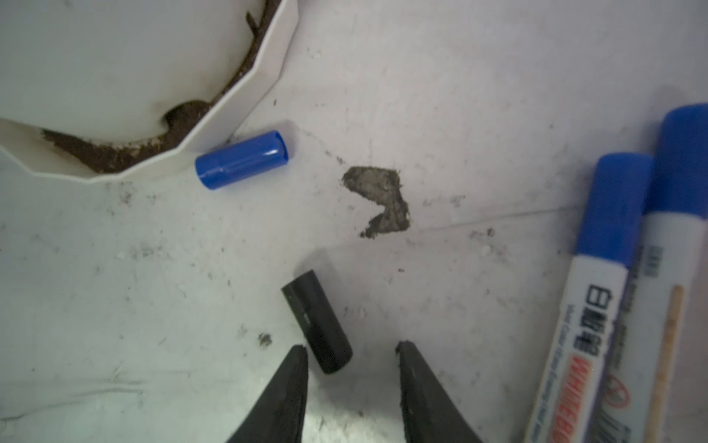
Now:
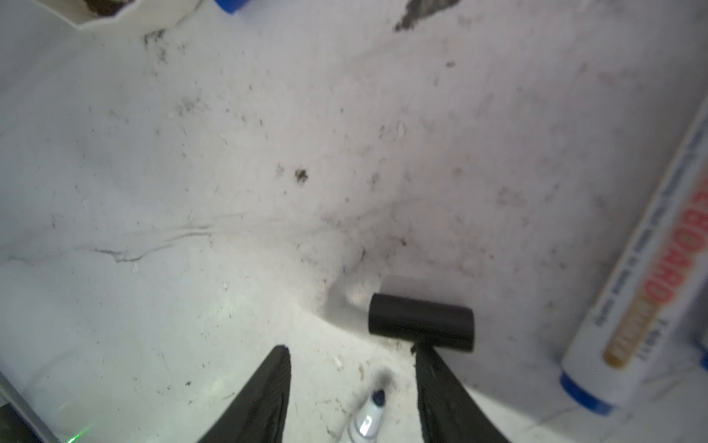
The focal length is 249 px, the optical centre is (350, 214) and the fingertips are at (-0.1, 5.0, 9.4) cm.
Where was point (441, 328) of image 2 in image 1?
out of view
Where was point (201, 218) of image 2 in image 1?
[133, 372]
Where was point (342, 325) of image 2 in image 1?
out of view
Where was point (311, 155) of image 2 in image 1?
[277, 321]
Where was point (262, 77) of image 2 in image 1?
[237, 244]
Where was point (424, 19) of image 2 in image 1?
[382, 234]
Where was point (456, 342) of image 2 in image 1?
out of view
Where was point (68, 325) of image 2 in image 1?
out of view
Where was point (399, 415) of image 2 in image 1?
out of view
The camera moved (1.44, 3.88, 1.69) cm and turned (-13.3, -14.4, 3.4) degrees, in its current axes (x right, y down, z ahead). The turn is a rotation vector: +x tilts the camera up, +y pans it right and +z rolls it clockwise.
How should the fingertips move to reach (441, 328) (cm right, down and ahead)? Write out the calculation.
In image 1: out of view, so can't triangulate
Depth ≈ 8.2 cm
Right of the camera ≈ 3.0 cm
Down from the camera ≈ 3.5 cm
Offset = (right, down, depth) - fingertips = (3.0, 3.5, 8.2) - (-0.1, 5.0, 9.4) = (3.1, -1.5, -1.2) cm
Would the fingertips close on that exact spot? no
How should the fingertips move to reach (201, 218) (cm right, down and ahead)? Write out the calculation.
In image 1: (133, 372)
Lens distortion: small, but non-square pixels can throw off triangulation
Depth ≈ 12.6 cm
Right of the camera = (x - centre x) * depth / focal length = (201 - 350) * 12.6 / 249 = -7.5 cm
Down from the camera = (y - centre y) * depth / focal length = (218 - 214) * 12.6 / 249 = 0.2 cm
Offset = (right, down, depth) - fingertips = (-7.5, 0.2, 12.6) - (-0.1, 5.0, 9.4) = (-7.4, -4.8, 3.2) cm
Would the fingertips close on that exact spot? no
